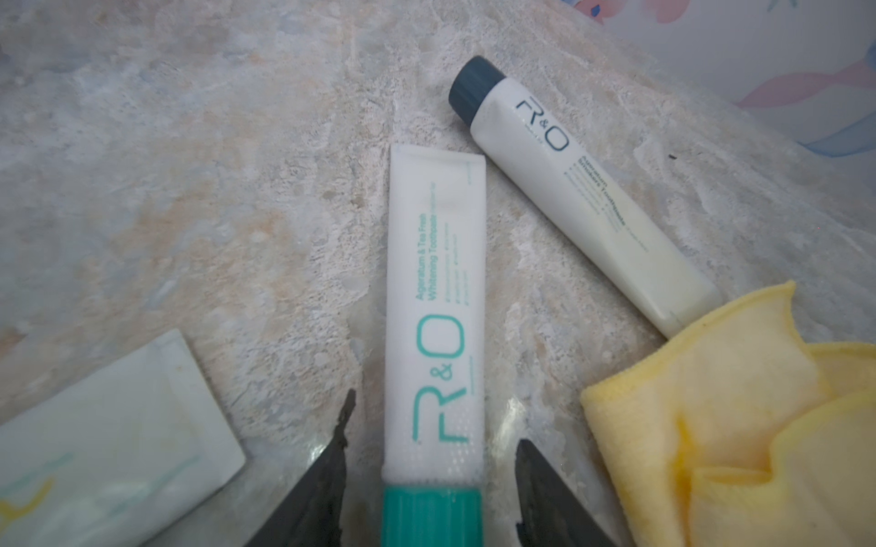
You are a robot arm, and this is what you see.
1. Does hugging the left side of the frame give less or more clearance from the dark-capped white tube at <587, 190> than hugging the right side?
more
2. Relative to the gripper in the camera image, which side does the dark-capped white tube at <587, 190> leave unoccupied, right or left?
left
